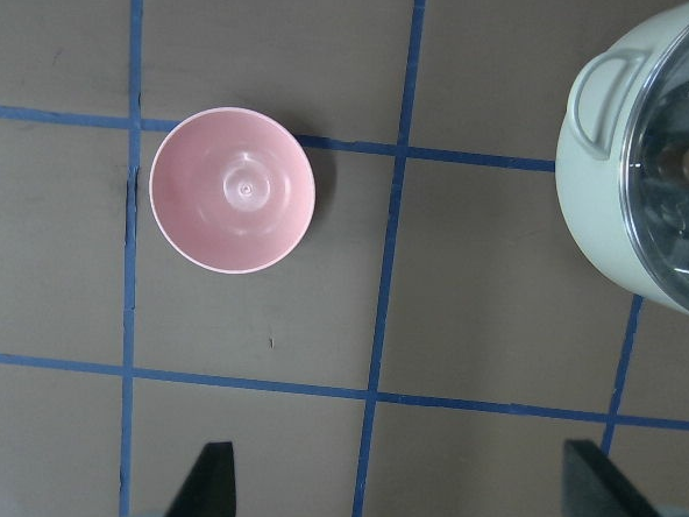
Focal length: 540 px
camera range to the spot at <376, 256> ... 0.50 m
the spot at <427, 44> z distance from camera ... 0.46 m
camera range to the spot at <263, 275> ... 0.51 m
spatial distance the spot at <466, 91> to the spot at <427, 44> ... 0.05 m
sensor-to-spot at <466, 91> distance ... 0.47 m
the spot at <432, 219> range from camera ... 0.49 m
